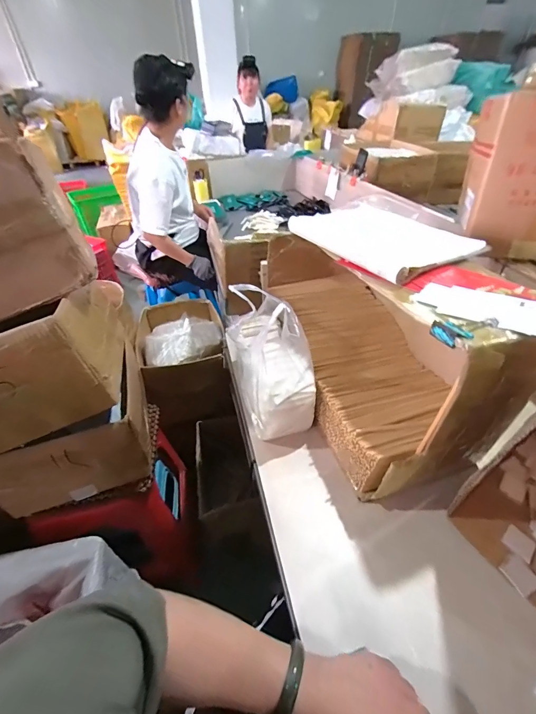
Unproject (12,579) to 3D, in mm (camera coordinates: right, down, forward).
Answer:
(-475, 413, 607)

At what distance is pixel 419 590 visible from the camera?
1.473 ft

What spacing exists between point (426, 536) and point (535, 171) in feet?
2.22

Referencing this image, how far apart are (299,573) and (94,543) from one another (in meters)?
0.44

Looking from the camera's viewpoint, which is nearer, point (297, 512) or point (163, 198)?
point (297, 512)

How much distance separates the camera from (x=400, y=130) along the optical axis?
1898 mm

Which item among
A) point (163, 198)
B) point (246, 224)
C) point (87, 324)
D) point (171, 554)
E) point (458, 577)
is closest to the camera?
point (458, 577)

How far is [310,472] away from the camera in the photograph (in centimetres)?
59.0

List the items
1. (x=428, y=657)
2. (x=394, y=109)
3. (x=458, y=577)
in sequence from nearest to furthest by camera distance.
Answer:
1. (x=428, y=657)
2. (x=458, y=577)
3. (x=394, y=109)

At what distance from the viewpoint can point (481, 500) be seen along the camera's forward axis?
0.52 meters

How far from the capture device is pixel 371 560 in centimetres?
48.2

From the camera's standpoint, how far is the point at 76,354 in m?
0.52

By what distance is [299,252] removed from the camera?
757 mm

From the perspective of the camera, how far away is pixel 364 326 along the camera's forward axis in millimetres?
717

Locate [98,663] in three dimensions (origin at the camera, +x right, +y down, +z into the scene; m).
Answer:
(-0.120, 0.217, 0.231)

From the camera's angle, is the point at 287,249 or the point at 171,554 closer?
the point at 287,249

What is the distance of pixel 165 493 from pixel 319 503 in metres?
0.65

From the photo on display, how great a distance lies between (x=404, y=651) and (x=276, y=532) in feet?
0.69

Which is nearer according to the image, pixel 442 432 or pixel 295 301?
pixel 442 432

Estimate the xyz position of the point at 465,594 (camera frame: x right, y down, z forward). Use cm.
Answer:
(26.8, 32.2, 44.3)

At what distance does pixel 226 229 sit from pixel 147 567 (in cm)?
133.4

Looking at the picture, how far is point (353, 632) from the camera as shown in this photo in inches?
16.63

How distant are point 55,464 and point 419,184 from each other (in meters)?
1.77
